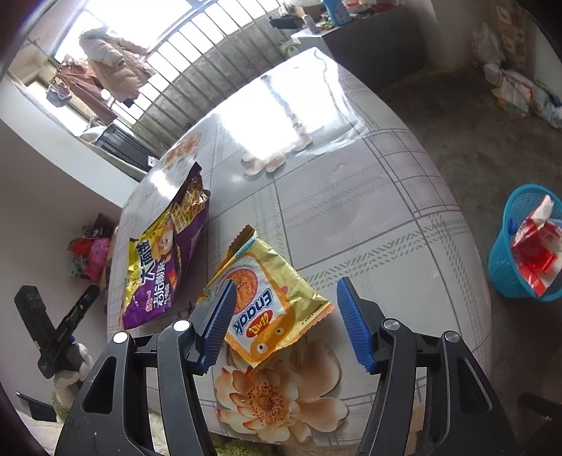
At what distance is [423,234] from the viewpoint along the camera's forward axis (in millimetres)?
133

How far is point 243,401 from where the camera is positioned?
14.0cm

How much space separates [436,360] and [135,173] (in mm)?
1636

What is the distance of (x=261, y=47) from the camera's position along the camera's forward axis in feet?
4.94

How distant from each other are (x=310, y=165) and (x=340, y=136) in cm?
4.7

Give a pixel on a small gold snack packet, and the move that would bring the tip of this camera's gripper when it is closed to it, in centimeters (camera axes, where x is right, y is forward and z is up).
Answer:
(270,298), offset (-1.4, 2.5, -1.5)

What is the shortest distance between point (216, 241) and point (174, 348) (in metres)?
0.19

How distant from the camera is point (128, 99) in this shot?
117.2 cm

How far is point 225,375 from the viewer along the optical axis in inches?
6.27

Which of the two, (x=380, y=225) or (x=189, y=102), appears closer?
(x=380, y=225)

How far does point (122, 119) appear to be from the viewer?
1.54 m

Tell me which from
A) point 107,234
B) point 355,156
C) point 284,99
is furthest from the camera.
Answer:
point 107,234

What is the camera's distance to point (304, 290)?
14.7 cm

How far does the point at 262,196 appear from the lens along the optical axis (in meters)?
0.23

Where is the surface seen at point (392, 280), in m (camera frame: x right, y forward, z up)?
(0.072, 0.133, -0.035)

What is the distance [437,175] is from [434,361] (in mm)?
152

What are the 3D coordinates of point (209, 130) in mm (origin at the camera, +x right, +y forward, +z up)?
(-170, 411, 218)

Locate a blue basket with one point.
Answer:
(510, 267)
